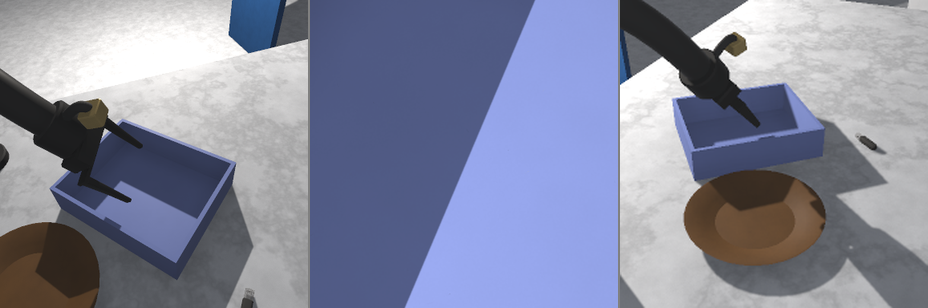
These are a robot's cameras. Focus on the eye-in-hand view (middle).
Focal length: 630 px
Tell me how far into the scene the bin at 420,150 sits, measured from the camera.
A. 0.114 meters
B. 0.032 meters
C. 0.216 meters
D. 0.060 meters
C

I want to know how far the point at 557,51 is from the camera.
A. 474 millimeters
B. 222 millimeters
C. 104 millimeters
B

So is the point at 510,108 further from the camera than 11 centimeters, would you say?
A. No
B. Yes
B

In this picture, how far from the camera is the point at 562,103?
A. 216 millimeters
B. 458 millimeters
A

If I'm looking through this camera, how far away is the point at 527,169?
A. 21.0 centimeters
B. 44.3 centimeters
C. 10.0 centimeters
A

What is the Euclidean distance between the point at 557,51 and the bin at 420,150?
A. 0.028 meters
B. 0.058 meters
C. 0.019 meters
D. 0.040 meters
B

